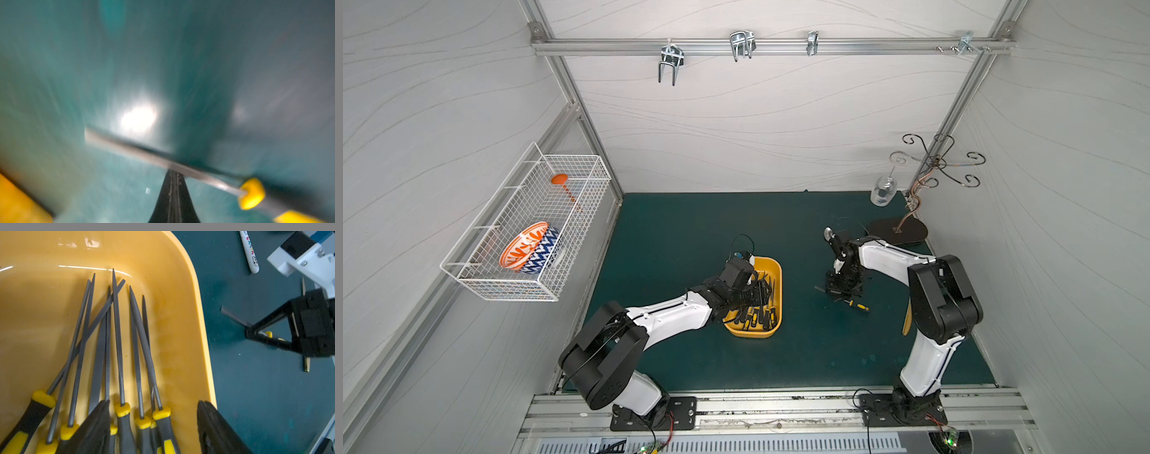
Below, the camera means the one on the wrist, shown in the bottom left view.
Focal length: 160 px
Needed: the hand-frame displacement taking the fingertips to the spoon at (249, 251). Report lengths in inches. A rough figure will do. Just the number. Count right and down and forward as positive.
(6, -2, 10)
